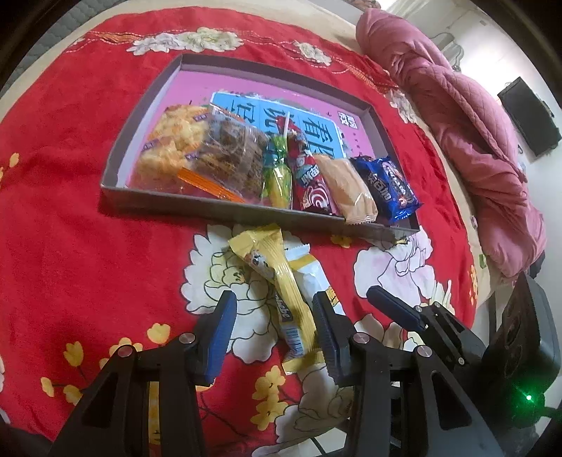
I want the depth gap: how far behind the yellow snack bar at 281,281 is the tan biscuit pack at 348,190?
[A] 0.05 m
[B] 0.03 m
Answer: B
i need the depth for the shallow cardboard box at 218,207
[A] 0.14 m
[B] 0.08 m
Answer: A
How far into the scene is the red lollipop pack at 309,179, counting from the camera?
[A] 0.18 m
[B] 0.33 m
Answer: A
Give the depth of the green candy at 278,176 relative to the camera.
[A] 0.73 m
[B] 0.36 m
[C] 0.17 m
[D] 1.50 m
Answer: C
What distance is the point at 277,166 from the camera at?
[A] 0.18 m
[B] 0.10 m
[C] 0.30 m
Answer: A
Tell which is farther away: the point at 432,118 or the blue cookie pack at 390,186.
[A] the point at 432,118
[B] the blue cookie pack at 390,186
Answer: A
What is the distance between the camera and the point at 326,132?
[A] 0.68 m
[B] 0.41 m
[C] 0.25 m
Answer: C
